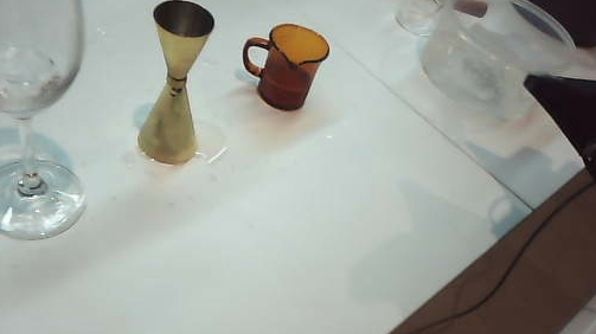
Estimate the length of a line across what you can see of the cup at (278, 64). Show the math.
Real span ≈ 7.6 cm
Endpoints: (262, 97), (298, 25)
Span in the image = sqrt((298 - 262)^2 + (97 - 25)^2) = 80 px
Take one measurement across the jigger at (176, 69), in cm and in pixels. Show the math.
Real span ≈ 13.0 cm
Endpoints: (163, 161), (186, 2)
Span in the image = sqrt((186 - 163)^2 + (161 - 2)^2) = 161 px
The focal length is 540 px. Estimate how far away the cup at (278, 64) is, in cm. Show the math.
Distance = focal length * real span / span in the image = 540 * 7.6 / 80 = 51.3 cm
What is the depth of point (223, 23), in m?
0.600
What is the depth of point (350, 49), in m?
0.629
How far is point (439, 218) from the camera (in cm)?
49.2
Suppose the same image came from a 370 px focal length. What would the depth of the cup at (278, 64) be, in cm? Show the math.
Distance = focal length * real span / span in the image = 370 * 7.6 / 80 = 35.1 cm
